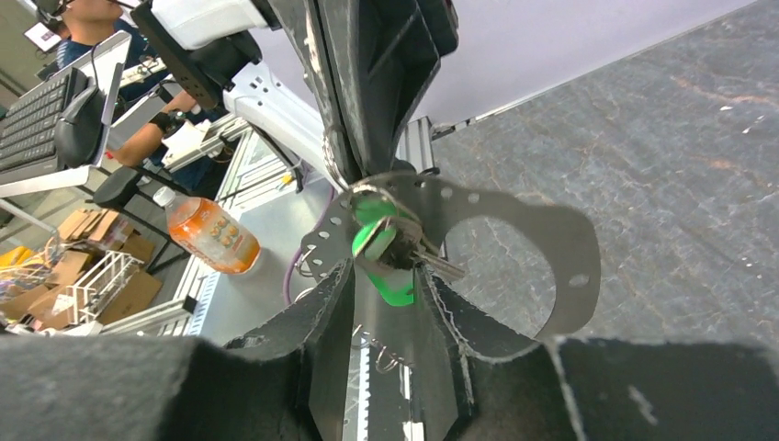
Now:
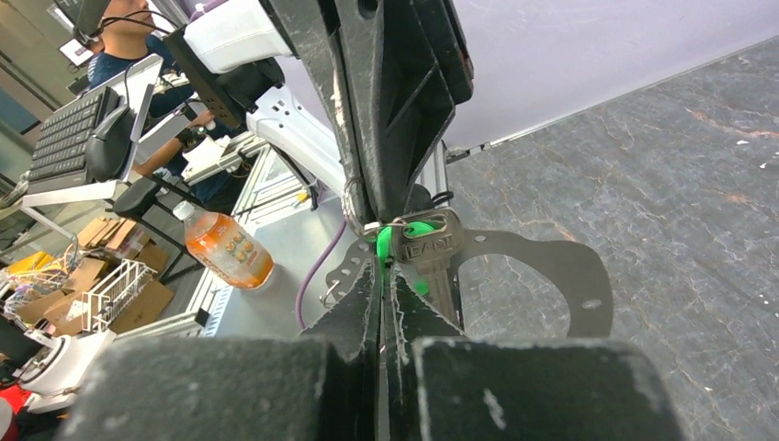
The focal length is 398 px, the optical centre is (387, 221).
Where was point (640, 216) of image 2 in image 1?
[626, 185]
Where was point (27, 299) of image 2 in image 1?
[9, 295]
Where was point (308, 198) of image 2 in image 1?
[292, 181]
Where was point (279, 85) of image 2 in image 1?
[256, 61]
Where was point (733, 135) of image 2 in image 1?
[717, 101]
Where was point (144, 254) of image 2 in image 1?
[129, 245]
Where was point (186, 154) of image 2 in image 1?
[165, 140]
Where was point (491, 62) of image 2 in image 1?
[474, 33]
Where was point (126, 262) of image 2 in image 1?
[110, 253]
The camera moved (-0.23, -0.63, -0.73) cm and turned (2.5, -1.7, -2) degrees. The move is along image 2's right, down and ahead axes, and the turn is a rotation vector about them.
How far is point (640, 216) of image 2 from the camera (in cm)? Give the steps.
In image 1: (626, 185)
Lens distortion: small
With the camera's turn undone = (626, 185) rotated by (-2.5, 1.7, 2) degrees = (643, 211)
Disparity in y = 211 - 216 = -5 px, too small to triangulate
Estimated depth ~ 48.3 cm
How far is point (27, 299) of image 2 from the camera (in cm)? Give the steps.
In image 1: (9, 295)
Lens distortion: small
With the camera's turn undone = (9, 295) rotated by (-2.5, 1.7, 2) degrees = (25, 298)
Disparity in x = 25 - 27 = -2 px, too small to triangulate
Estimated depth ~ 269.3 cm
